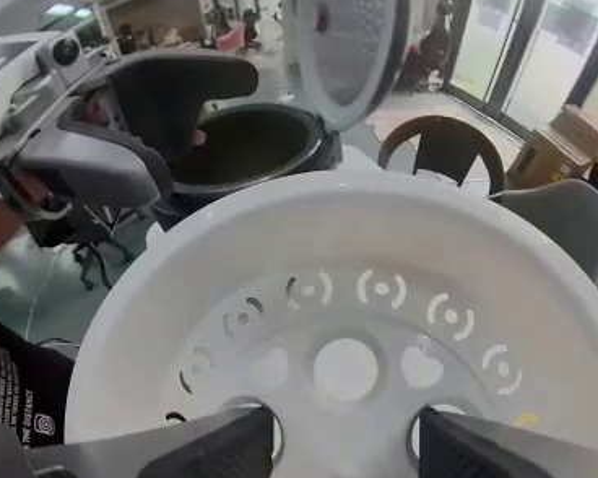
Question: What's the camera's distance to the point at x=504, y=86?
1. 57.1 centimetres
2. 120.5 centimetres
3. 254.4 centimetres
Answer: 3

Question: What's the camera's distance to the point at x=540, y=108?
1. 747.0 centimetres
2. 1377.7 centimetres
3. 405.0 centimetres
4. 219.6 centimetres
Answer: 4

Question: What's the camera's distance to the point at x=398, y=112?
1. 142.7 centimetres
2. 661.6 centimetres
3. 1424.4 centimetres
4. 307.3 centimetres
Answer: 4

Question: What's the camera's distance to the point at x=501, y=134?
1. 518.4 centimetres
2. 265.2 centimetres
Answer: 2

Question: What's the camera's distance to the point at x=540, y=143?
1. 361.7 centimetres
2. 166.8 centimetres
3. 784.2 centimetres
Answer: 2

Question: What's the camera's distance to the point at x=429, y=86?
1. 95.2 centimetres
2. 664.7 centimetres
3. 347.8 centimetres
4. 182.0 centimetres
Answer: 3

